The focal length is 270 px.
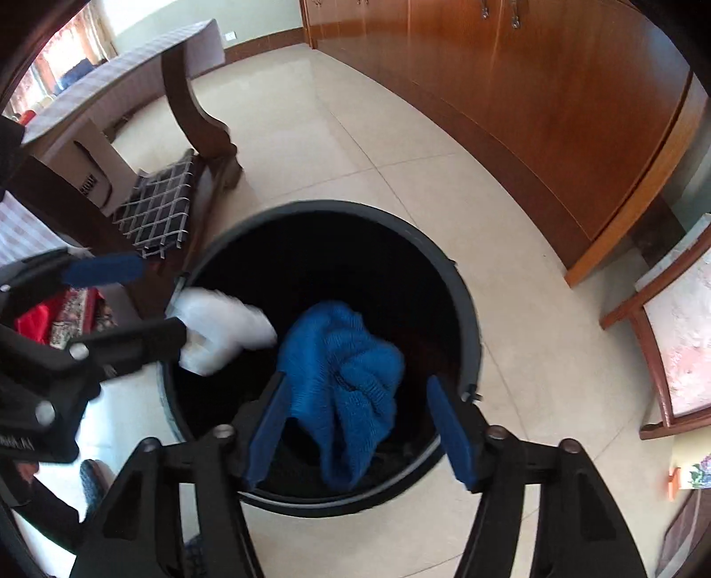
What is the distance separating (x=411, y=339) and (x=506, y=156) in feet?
1.683

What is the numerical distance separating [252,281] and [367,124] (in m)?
0.707

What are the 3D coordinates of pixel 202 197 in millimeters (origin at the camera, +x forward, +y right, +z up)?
(475, -330, 232)

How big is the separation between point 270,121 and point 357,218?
866mm

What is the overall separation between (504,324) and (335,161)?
547 mm

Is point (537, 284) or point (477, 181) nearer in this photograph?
point (537, 284)

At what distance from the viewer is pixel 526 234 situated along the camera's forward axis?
1.646 feet

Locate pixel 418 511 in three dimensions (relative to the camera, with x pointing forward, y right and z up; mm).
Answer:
(312, 89, -299)

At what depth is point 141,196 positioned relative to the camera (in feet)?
1.482

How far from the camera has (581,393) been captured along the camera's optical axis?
35.6cm

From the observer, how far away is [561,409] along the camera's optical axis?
0.351 m

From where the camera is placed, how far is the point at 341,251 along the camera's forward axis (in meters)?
0.272

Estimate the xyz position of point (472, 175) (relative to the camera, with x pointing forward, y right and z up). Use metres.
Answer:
(0.583, 0.284, 0.327)

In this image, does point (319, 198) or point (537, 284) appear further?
point (319, 198)

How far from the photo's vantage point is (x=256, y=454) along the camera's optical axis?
0.072 meters

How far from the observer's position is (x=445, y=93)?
0.558 metres

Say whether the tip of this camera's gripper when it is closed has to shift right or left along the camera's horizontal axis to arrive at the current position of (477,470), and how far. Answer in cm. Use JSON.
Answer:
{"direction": "right", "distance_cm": 3.3}

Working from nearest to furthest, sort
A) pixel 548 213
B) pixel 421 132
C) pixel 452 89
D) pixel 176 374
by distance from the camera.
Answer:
pixel 176 374, pixel 548 213, pixel 452 89, pixel 421 132

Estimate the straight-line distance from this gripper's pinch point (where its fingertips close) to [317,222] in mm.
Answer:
160

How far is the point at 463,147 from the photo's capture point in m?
0.636

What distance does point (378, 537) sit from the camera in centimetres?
29.7

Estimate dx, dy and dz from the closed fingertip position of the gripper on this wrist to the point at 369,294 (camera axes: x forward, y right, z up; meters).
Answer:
(0.196, 0.012, 0.052)

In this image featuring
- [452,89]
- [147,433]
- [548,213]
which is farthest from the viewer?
[452,89]

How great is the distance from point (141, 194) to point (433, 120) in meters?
0.857

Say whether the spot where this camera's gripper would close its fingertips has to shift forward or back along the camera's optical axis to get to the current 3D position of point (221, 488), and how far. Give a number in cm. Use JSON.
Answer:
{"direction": "back", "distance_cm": 7.7}

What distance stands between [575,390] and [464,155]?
628 millimetres
